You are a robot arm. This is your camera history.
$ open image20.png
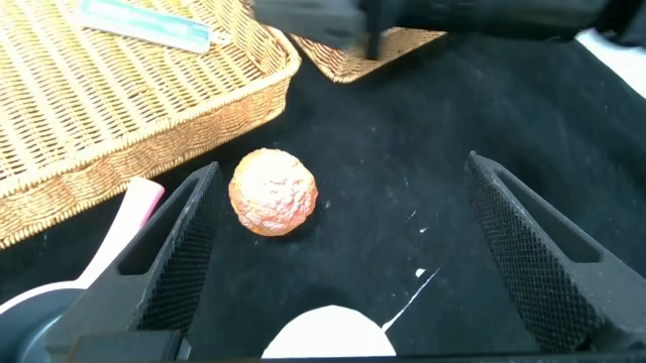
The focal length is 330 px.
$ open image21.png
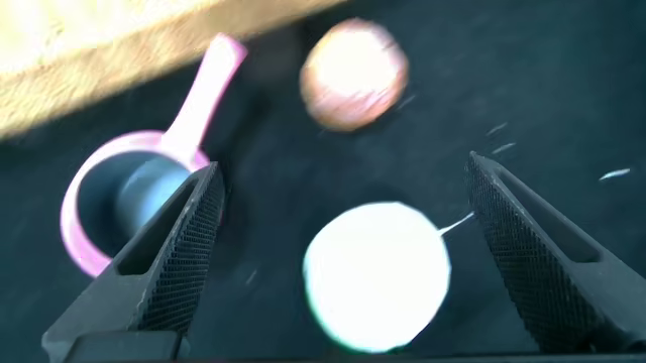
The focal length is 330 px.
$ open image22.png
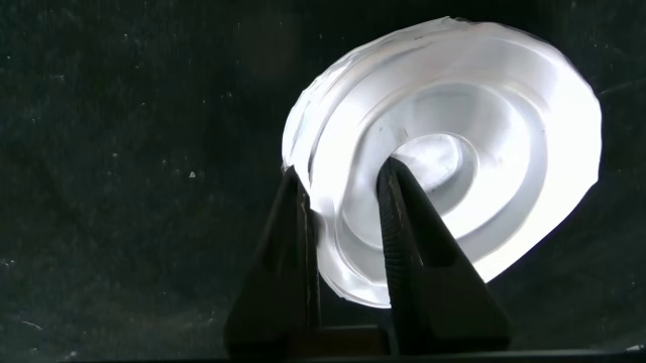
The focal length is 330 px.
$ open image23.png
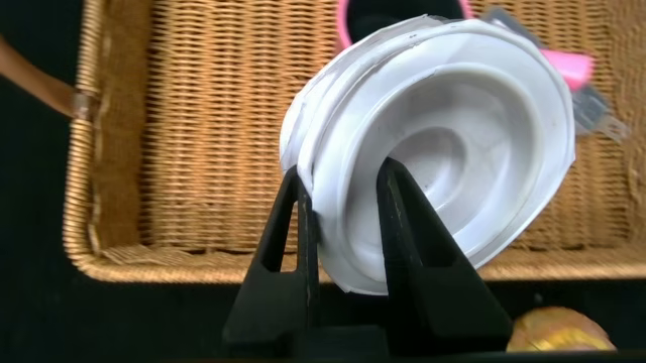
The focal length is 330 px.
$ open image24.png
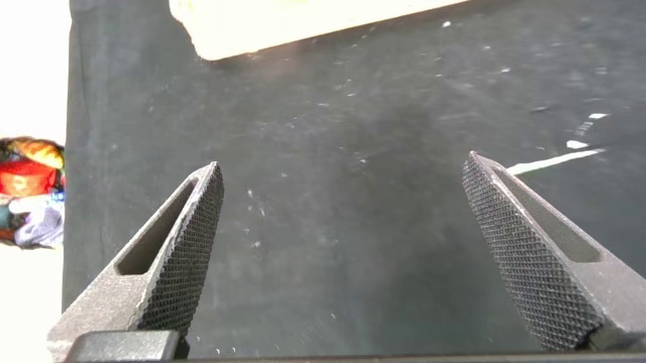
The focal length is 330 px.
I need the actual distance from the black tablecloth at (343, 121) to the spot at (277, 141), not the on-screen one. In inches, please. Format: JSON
{"result_in": 3.1}
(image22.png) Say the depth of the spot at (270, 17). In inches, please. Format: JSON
{"result_in": 3.8}
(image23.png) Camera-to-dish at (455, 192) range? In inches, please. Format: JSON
{"result_in": 5.1}
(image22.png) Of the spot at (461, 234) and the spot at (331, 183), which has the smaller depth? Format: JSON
{"result": "spot at (331, 183)"}
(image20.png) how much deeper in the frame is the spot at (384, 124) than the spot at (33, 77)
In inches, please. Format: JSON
{"result_in": 4.1}
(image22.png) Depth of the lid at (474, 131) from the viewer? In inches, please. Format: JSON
{"result_in": 4.4}
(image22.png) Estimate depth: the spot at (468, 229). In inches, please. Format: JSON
{"result_in": 5.2}
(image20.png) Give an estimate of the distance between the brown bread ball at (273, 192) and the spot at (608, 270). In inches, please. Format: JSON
{"result_in": 8.2}
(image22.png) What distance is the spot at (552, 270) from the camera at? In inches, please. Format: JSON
{"result_in": 6.5}
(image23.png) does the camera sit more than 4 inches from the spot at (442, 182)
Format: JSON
{"result": true}
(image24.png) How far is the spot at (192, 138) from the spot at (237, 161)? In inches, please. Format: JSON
{"result_in": 2.6}
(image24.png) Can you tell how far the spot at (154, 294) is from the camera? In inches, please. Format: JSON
{"result_in": 2.9}
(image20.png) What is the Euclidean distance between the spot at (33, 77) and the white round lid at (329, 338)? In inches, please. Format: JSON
{"result_in": 13.2}
